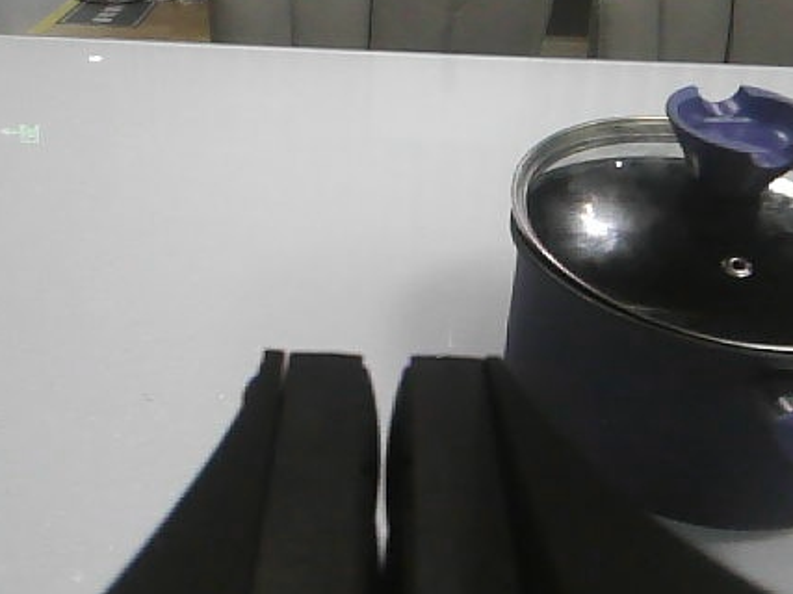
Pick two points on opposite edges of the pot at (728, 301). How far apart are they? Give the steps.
True size ≈ 17.3 cm
Edges: (745, 88), (745, 528)
Size in pixels = 528 − 88 = 440 px
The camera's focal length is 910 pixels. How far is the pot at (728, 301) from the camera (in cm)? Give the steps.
Depth = focal length × true size / size in pixels = 910 × 17.3 / 440 = 35.8 cm
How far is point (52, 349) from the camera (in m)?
0.426
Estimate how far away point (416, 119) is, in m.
0.729
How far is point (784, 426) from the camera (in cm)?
29.0
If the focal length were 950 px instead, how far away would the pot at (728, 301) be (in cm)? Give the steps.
Depth = focal length × true size / size in pixels = 950 × 17.3 / 440 = 37.4 cm
